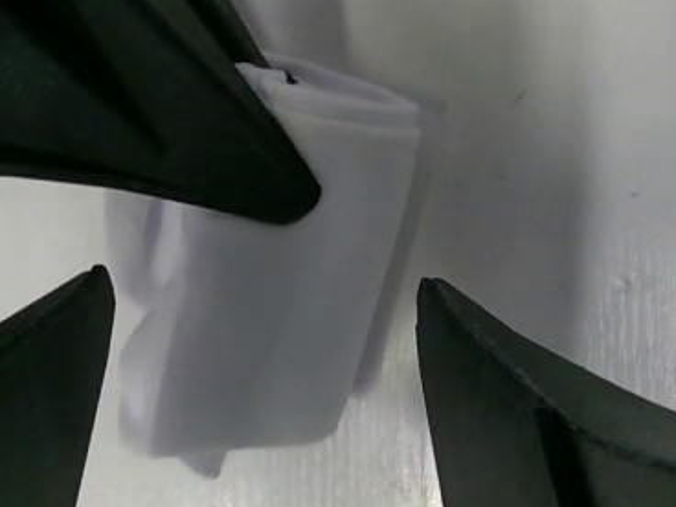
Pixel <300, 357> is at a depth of 18 centimetres.
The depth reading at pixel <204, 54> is 14 centimetres.
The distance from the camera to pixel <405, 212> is 19 centimetres.
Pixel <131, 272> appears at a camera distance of 21 centimetres.
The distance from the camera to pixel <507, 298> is 18 centimetres.
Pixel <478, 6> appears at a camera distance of 18 centimetres.
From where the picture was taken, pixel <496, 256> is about 18 centimetres away.
